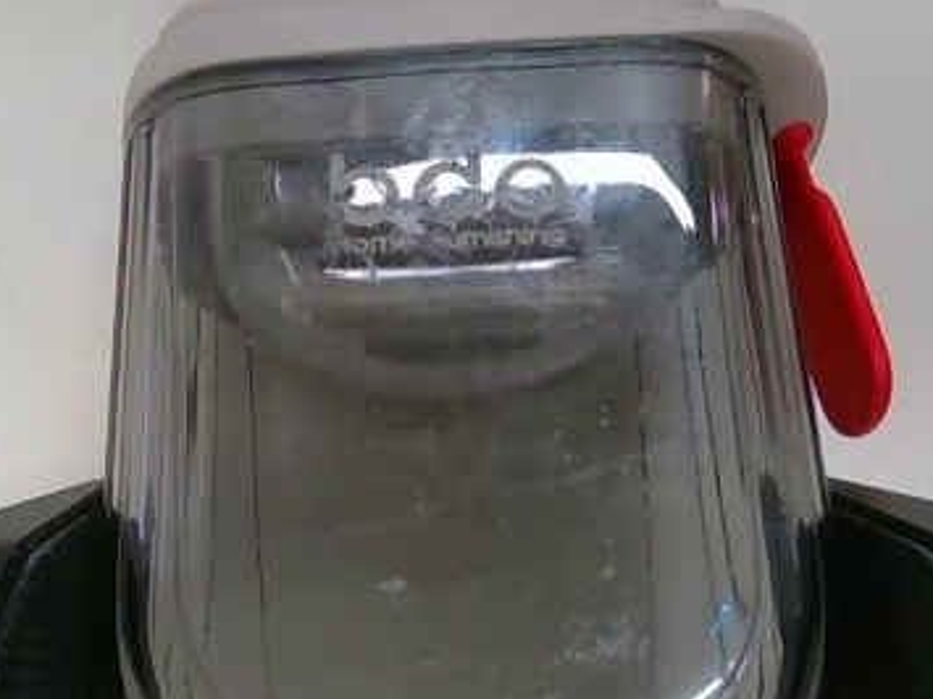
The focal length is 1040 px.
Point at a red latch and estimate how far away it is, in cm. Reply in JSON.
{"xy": [831, 314], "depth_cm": 9.9}
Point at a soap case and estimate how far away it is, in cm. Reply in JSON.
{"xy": [463, 534], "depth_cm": 8.8}
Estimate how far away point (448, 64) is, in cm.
9.3
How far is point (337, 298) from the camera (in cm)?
9.1
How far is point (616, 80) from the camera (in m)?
0.091
